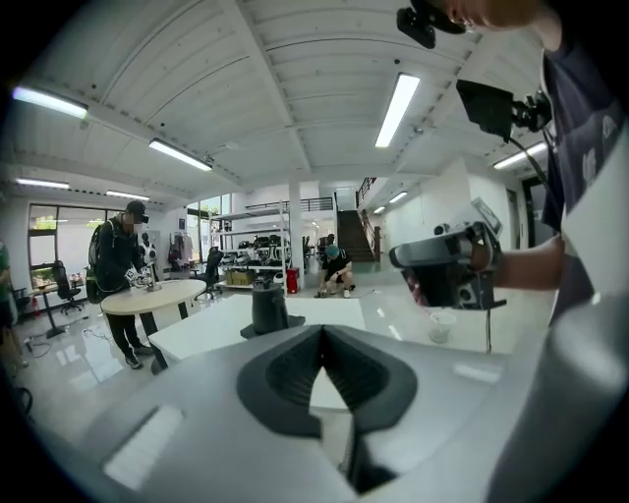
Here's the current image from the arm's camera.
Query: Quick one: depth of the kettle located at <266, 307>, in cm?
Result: ~44.7 cm
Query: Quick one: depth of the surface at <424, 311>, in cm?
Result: ~183.1 cm
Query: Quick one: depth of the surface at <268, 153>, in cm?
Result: ~251.2 cm
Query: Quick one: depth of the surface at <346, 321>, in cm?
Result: ~55.8 cm
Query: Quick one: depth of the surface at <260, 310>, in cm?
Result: ~44.7 cm
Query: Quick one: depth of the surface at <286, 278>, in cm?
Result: ~301.7 cm
